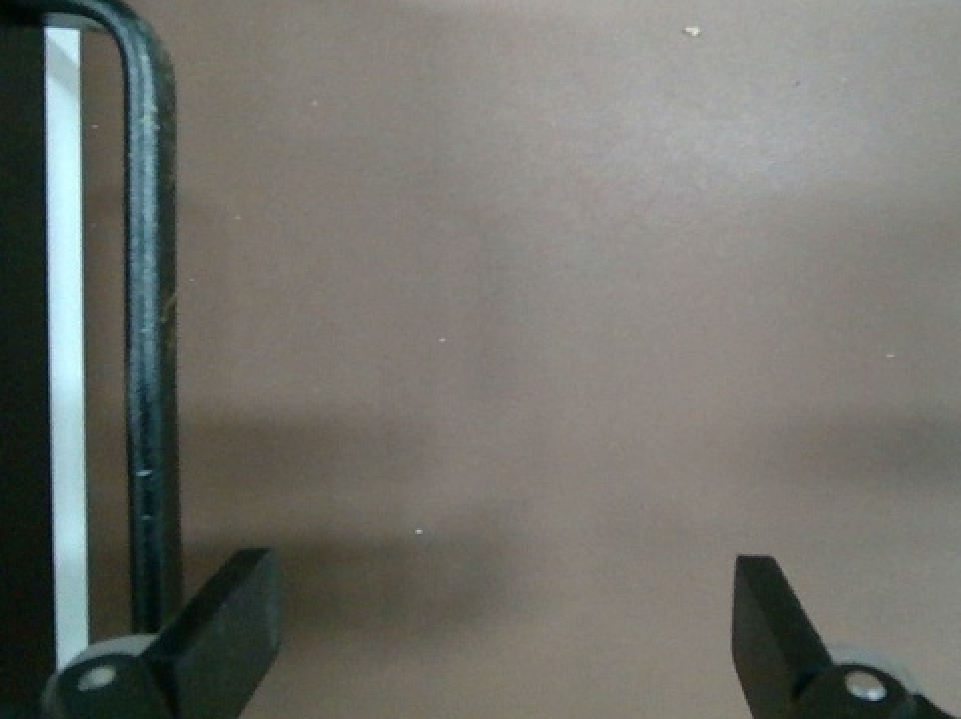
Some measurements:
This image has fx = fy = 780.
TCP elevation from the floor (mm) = 158
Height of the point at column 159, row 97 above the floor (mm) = 144
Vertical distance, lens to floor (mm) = 321
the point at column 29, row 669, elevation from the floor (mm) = 142
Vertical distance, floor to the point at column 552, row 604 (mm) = 0
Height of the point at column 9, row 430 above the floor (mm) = 145
